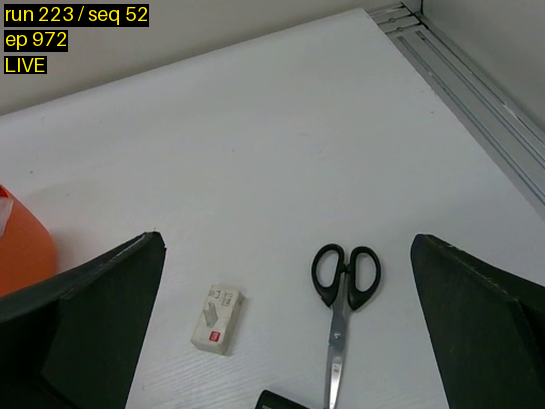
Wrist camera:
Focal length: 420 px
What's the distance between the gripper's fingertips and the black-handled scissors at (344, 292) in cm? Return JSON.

{"answer_cm": 25.1}

